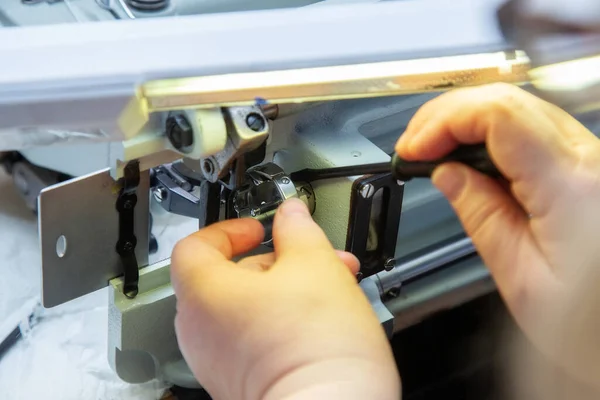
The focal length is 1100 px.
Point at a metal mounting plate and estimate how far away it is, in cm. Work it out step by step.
Pixel: (85, 235)
Edges: (48, 307), (113, 180)
Size in pixels = sqrt((113 - 48)^2 + (307 - 180)^2) = 143 px
True size ≈ 6.9 cm
Depth = focal length * true size / size in pixels = 1100 * 6.9 / 143 = 53.1 cm
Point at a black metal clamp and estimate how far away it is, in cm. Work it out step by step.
Pixel: (128, 228)
Edges: (128, 297), (129, 162)
Size in pixels = sqrt((129 - 128)^2 + (297 - 162)^2) = 135 px
True size ≈ 6.6 cm
Depth = focal length * true size / size in pixels = 1100 * 6.6 / 135 = 53.8 cm
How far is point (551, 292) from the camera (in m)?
0.459
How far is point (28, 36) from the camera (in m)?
0.452
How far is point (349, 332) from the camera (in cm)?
44.5
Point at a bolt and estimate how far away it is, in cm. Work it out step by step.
Pixel: (179, 131)
Edges: (173, 115), (185, 146)
Size in pixels = sqrt((185 - 173)^2 + (146 - 115)^2) = 33 px
True size ≈ 1.4 cm
Depth = focal length * true size / size in pixels = 1100 * 1.4 / 33 = 46.7 cm
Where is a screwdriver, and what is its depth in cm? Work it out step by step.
Pixel: (406, 166)
Edges: (290, 176), (490, 160)
Size in pixels = sqrt((490 - 290)^2 + (176 - 160)^2) = 201 px
True size ≈ 8.9 cm
Depth = focal length * true size / size in pixels = 1100 * 8.9 / 201 = 48.7 cm
